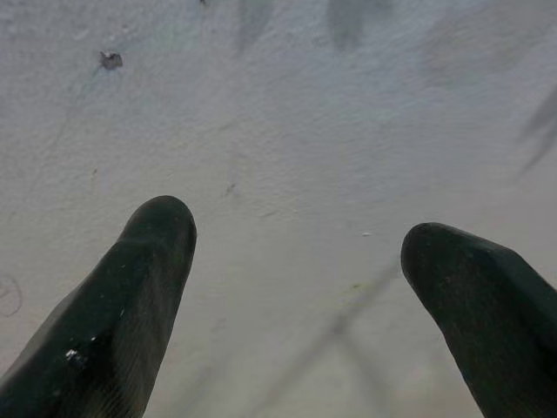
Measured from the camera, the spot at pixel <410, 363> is 35.1 cm away.
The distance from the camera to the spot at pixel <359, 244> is 23.7 cm.
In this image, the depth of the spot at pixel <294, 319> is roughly 26.7 cm.
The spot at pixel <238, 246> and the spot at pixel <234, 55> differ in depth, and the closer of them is the spot at pixel <234, 55>.
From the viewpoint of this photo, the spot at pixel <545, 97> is 20.0 cm away.
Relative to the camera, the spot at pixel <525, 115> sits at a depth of 20.4 cm.
